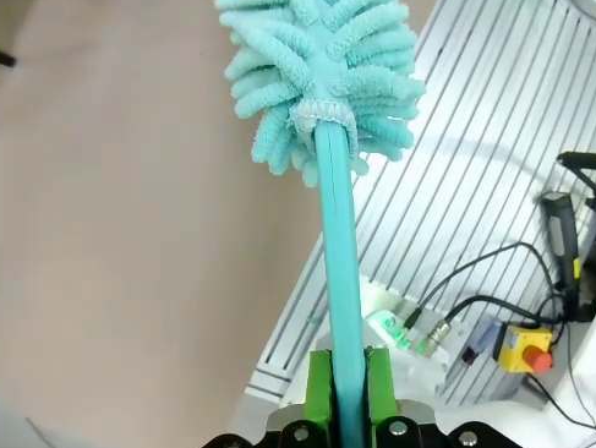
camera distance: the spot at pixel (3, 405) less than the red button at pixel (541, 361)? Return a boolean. true
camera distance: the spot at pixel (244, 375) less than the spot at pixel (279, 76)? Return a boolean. false
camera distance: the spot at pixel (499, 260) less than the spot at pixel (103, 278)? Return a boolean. false
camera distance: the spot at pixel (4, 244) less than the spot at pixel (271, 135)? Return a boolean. false
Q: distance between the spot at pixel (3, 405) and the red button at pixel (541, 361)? 31.3 inches
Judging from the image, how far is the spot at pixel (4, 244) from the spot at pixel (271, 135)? 17.3 inches
